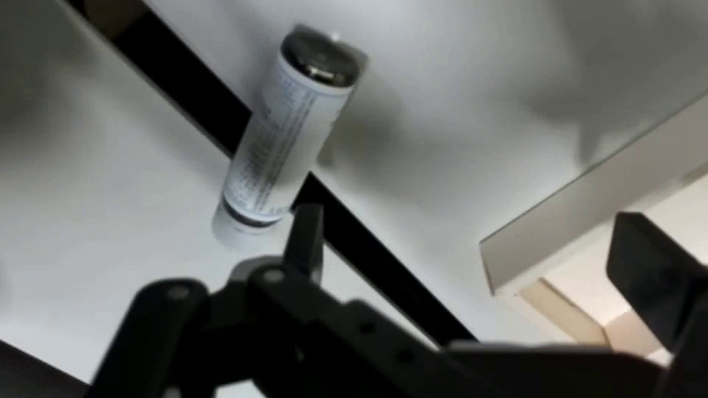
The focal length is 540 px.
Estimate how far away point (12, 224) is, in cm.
20.5
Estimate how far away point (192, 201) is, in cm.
20.2
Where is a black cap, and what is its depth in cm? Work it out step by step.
Pixel: (320, 59)
Endpoints: (285, 38), (356, 79)
Apparent span = √((356 - 285)² + (79 - 38)²) = 82 px
Physical span ≈ 2.4 cm
Depth = focal length · physical span / apparent span = 540 · 2.4 / 82 = 15.8 cm
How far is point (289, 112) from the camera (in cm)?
15.8
